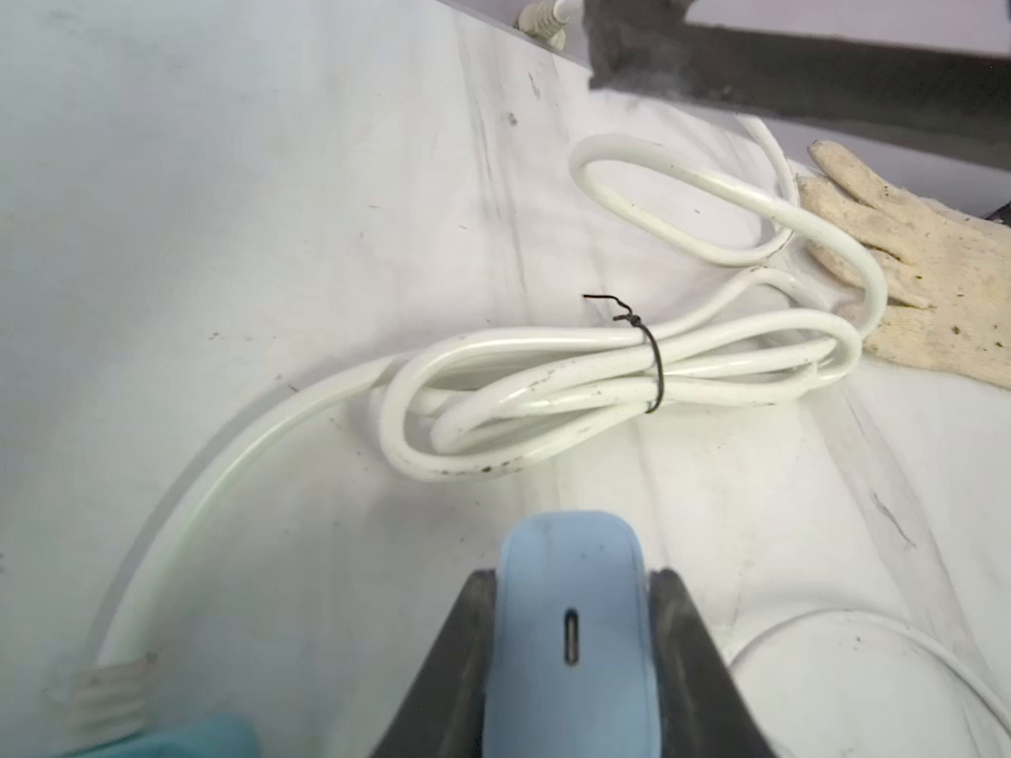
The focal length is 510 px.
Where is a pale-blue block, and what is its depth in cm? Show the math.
Pixel: (568, 643)
Edge pixels: (493, 642), (650, 642)
Apparent size = 650 − 493 = 157 px
True size ≈ 2.5 cm
Depth = focal length × true size ÷ apparent size = 510 × 2.5 ÷ 157 = 8.1 cm
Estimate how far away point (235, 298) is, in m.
0.159
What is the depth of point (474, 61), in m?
0.254
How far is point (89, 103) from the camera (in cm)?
17.8
